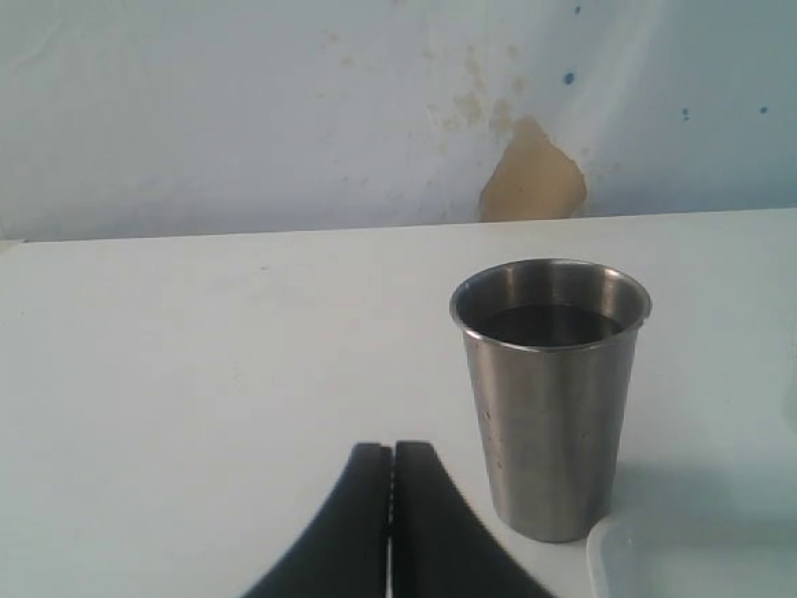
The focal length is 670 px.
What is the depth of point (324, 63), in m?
0.719
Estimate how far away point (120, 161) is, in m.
0.807
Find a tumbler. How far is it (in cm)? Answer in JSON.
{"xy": [550, 399], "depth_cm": 29.3}
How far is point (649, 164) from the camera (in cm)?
72.0
